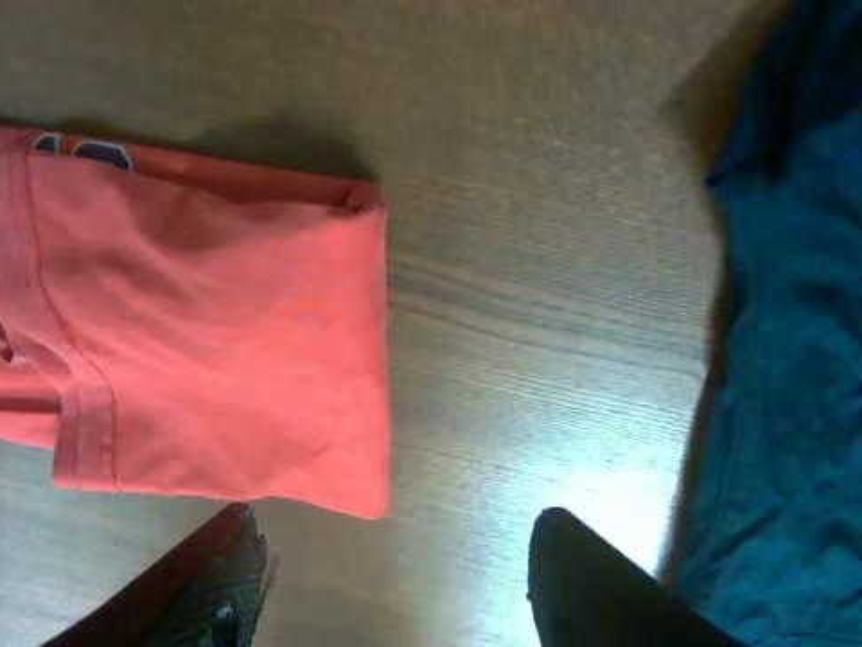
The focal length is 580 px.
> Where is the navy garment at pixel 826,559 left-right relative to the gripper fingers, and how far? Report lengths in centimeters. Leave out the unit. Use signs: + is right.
21.0
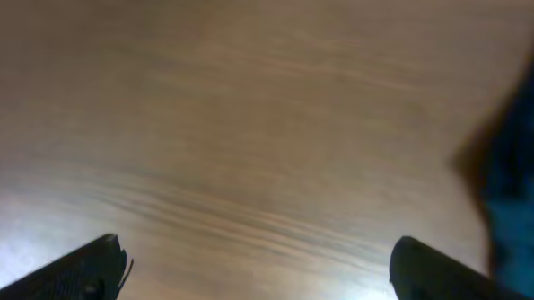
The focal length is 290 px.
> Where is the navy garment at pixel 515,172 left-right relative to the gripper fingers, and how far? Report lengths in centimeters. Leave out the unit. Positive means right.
21.1
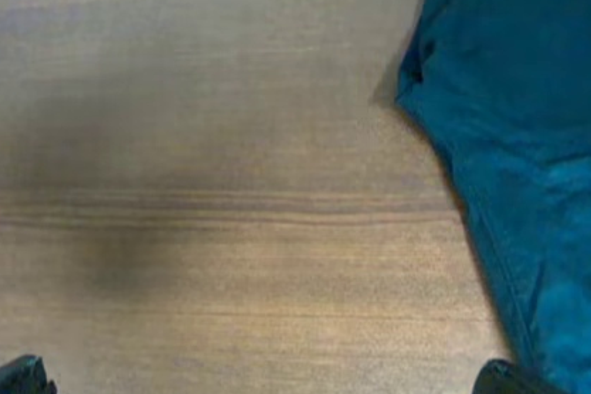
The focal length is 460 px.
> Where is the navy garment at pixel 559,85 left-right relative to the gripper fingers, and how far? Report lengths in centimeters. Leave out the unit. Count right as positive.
24.0
